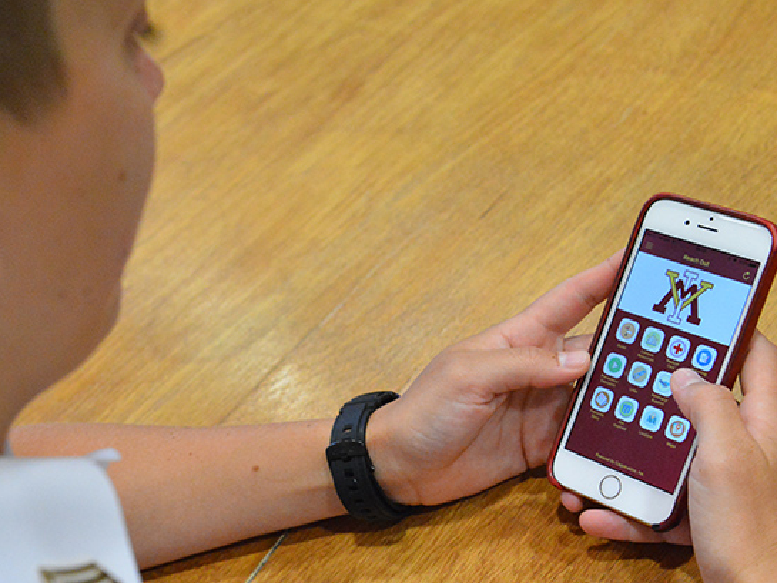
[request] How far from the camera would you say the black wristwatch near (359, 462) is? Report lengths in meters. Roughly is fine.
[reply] 0.82 meters
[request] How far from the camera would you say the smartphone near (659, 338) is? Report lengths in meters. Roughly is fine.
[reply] 0.83 meters
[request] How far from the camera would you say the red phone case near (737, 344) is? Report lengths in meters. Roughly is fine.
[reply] 0.81 meters
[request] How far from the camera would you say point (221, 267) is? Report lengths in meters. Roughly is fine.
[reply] 0.95 meters
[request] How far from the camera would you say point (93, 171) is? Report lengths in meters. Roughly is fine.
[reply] 0.65 meters
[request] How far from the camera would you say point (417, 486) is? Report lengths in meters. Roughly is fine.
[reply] 0.83 meters
